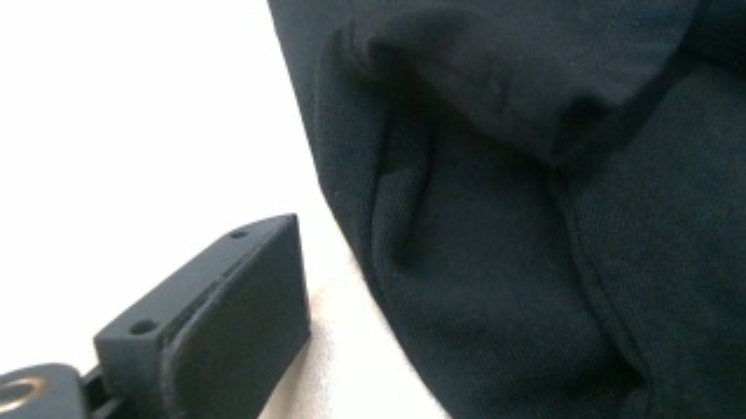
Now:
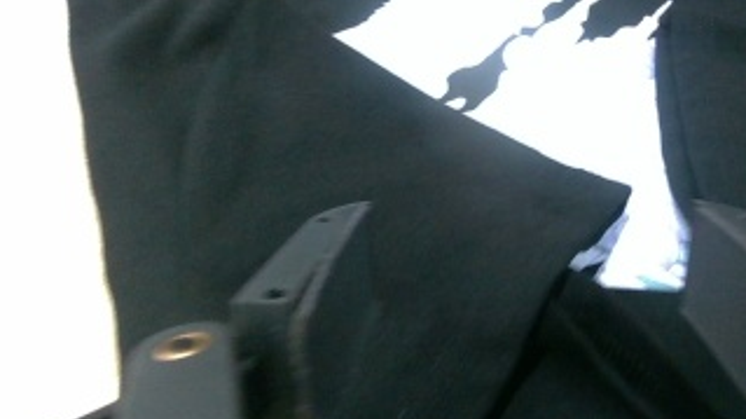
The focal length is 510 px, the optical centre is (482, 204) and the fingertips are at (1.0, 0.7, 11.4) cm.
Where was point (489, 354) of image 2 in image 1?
[658, 26]
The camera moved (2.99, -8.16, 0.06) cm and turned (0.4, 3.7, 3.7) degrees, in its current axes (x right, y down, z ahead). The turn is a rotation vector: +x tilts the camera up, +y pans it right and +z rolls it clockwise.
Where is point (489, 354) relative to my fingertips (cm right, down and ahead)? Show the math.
Same point in image 1: (658, 26)
Lens distortion: small
Without the rotation = (658, 26) rotated by (-0.4, -3.7, -3.7) degrees = (610, 24)
Disparity in y = 24 − 354 = -330 px
Pixels from centre = 24 − 204 = -180 px
Depth = (focal length × move down − pixels from centre × move ahead) / disparity = (510 × (-8.16) − (-180) × 0.06) / (-330) = (-4161.6 − (-10.8)) / (-330) = -4150.8 / (-330) = 12.6 cm
Right of the camera = (x − centre x) × depth / focal length = (489 − 482) × 12.6 / 510 = 0.2 cm
Down from the camera = (y − centre y) × depth / focal length = (354 − 204) × 12.6 / 510 = 3.7 cm
Offset = (right, down, depth) − fingertips = (0.2, 3.7, 12.6) − (1.0, 0.7, 11.4) = (-0.8, 3.0, 1.2) cm
Between the fingers? no
